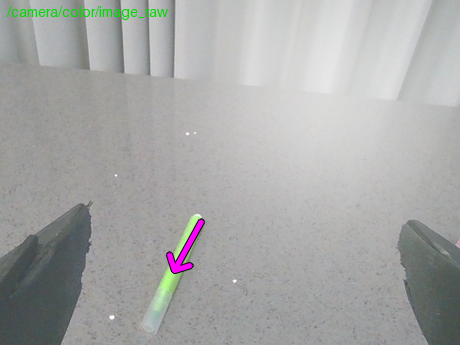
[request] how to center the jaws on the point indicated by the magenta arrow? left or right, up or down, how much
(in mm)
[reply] left 41 millimetres, down 207 millimetres
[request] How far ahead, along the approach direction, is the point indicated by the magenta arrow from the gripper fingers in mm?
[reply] 162 millimetres
